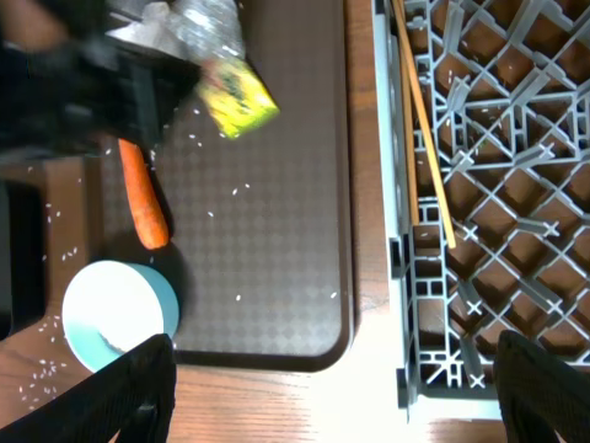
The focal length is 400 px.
Query: Compute the lateral displacement of the yellow-green snack wrapper from the center of the fingertips.
[A] left by 105 mm
[B] right by 105 mm
Result: A
Query: In the wrist image, what vertical offset does the yellow-green snack wrapper have from the end effector's pointing axis?
[A] up by 22 mm
[B] down by 22 mm
Result: A
Query: Advance the TCP 800 mm along its approach direction: would it remain short of the yellow-green snack wrapper?
[A] No
[B] Yes
Result: A
